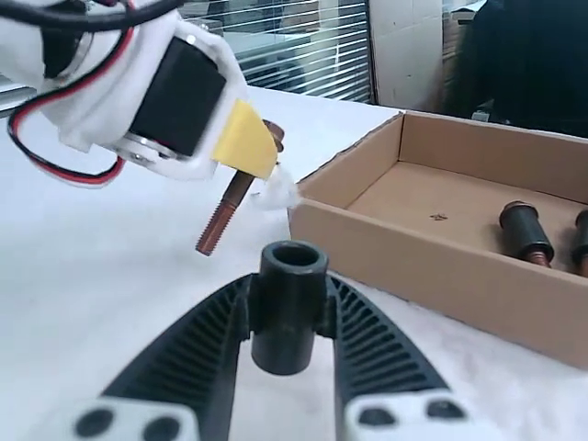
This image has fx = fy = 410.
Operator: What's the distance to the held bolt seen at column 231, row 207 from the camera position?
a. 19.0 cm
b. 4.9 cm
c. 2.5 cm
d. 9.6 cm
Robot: a.
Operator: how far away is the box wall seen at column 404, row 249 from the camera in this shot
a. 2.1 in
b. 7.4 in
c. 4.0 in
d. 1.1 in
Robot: b.
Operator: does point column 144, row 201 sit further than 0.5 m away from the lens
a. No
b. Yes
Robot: a.
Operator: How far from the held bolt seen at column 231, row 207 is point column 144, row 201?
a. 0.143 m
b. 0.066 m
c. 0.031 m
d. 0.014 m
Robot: a.
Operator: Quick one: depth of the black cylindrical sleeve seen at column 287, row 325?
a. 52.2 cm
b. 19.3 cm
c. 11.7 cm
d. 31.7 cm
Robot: c.
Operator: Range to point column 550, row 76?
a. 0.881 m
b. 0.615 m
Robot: b.
